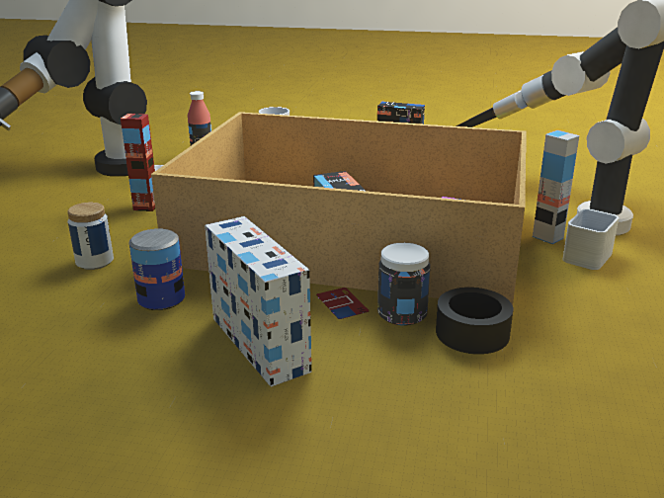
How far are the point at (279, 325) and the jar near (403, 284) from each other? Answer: 21.8 cm
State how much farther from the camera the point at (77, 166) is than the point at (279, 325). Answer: 81.9 cm
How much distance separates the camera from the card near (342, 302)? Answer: 111.3 cm
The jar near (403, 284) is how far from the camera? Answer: 101.5 cm
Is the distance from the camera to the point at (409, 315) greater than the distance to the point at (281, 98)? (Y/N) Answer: N
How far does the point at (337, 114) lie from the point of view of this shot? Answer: 212.9 cm
